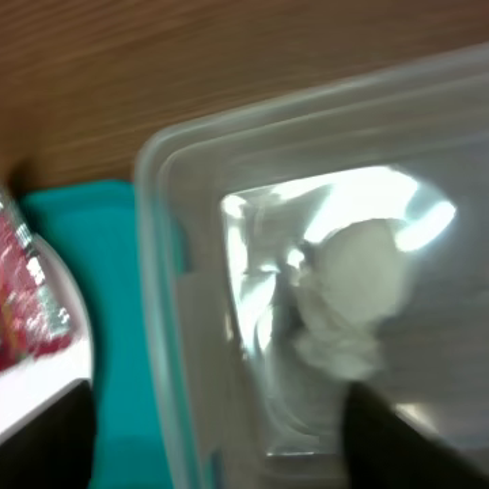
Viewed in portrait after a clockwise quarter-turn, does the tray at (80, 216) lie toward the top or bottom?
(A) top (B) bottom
(A) top
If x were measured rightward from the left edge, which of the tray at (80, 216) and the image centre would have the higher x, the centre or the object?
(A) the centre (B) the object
(A) the centre
